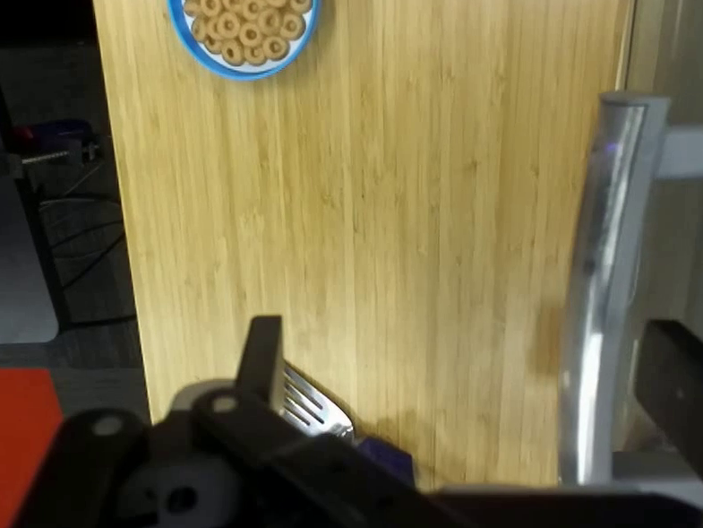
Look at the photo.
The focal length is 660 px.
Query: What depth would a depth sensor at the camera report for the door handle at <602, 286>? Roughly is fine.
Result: Maybe 0.17 metres.
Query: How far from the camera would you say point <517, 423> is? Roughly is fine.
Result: 0.47 metres.
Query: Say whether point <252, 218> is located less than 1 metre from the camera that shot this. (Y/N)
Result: Y
